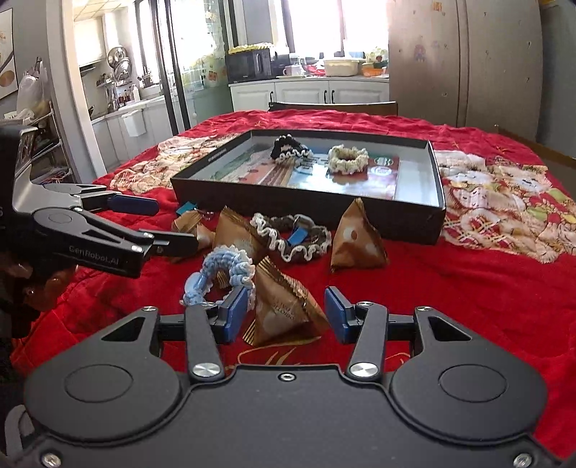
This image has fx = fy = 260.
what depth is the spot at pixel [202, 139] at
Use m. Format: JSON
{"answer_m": 0.614}
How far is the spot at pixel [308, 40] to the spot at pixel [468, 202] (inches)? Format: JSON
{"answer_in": 92.9}
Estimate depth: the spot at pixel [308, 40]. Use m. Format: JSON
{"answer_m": 1.981}
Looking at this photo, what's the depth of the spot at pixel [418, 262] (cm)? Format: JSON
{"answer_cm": 21.2}
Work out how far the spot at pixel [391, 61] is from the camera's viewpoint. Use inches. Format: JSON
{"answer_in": 45.4}
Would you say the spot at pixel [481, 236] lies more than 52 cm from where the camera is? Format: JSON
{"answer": false}
